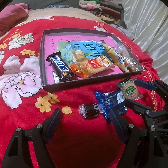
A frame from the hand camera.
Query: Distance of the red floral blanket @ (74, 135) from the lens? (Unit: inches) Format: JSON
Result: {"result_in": 4.3}
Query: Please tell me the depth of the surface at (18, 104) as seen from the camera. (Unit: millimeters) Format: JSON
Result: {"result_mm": 96}
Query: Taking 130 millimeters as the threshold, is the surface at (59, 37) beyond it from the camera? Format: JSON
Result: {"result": true}
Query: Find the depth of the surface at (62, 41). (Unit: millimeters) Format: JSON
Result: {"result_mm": 227}
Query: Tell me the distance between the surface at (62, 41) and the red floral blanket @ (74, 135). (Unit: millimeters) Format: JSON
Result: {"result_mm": 260}
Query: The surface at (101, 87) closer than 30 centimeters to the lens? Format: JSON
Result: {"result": true}
